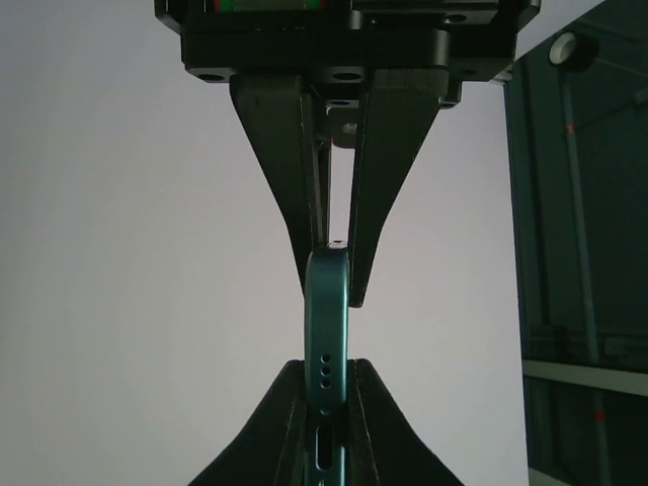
Question: What distance separates point x=449, y=239 from the camera? Give it in metres. Answer in a sentence.
Answer: The camera is 0.706 metres from point x=449, y=239.

Question: ok so point x=8, y=181 and point x=538, y=119, which one is further away from the camera in this shot
Tell me briefly.
Answer: Probably point x=538, y=119.

Question: I want to know how far point x=538, y=119 is from point x=449, y=239. Give it in metres. Tell me briefly.
Answer: approx 2.362 metres

Question: Point x=590, y=346 or point x=39, y=134, which one's closer? Tell me briefly.
Answer: Point x=39, y=134, by the look of it.

Question: Please tell me the depth of point x=136, y=318 as seen from the camera. Give it in metres. Tell me briefly.
Answer: Roughly 0.534 metres from the viewpoint.

Question: Compute the depth of point x=596, y=378 in camera coordinates. Give it in metres. Answer in a sentence.
Answer: The depth is 1.981 metres.

Question: Calculate the distance from point x=39, y=134 to point x=8, y=181. Give it in metres. Tell me briefly.
Answer: About 0.076 metres apart.

